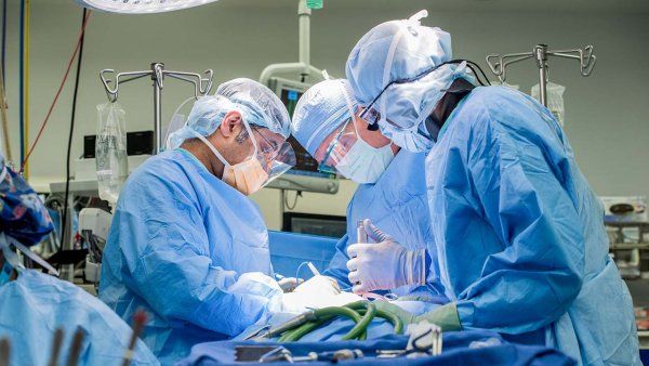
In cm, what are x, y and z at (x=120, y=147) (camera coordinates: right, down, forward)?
(-79, -14, 290)

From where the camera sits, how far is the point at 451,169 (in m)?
1.62

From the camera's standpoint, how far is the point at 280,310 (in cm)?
204

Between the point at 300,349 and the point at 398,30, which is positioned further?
the point at 398,30

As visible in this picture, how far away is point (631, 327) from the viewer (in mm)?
1661

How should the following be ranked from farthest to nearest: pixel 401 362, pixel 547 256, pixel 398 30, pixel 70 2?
pixel 70 2 → pixel 398 30 → pixel 547 256 → pixel 401 362

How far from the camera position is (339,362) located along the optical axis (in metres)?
1.08

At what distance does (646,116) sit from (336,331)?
14.4ft

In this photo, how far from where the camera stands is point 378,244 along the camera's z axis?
2.24 m

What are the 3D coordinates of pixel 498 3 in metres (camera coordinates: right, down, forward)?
(1.16, -1.20, 5.04)

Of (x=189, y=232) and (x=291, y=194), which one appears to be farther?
(x=291, y=194)

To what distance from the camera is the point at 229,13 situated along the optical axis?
5.00 meters

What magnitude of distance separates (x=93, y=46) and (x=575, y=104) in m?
3.26

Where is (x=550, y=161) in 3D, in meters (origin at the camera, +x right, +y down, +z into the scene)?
(0.46, -0.04, 1.55)

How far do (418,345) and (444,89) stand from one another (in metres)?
0.75

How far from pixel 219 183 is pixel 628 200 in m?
2.98

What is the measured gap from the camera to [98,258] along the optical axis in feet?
8.95

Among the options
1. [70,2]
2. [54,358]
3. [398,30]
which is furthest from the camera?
[70,2]

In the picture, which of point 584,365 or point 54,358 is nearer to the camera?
point 54,358

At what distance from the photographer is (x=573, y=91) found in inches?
203

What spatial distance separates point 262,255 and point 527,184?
1.13 metres

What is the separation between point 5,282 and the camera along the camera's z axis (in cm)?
147

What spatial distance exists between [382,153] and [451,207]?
869 mm
